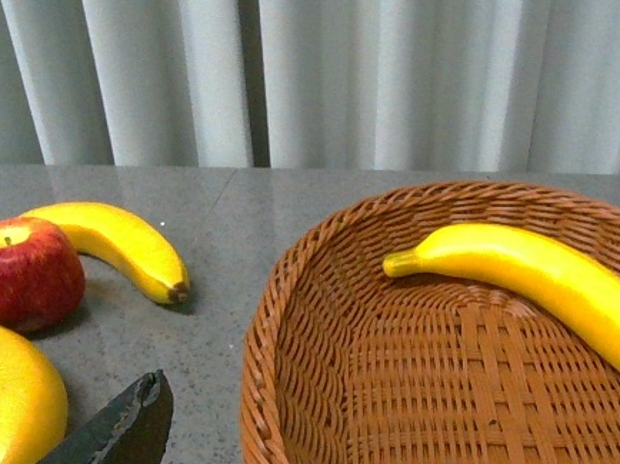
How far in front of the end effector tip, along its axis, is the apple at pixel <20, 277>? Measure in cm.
Around 21.3 cm.
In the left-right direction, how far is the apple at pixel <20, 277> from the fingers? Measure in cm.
20.1 cm left.
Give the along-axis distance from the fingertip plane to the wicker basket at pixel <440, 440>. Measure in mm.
Around 120 mm.
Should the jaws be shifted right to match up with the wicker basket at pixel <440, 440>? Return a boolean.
True
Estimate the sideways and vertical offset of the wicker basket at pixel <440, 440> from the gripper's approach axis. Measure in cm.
4.2 cm right, then 14.9 cm down.
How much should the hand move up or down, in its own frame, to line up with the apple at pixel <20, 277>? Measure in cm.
11.4 cm down.
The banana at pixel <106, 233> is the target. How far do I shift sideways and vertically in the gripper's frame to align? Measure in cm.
18.0 cm left, then 12.7 cm down.
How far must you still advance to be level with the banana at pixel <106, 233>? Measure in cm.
Around 29.5 cm.
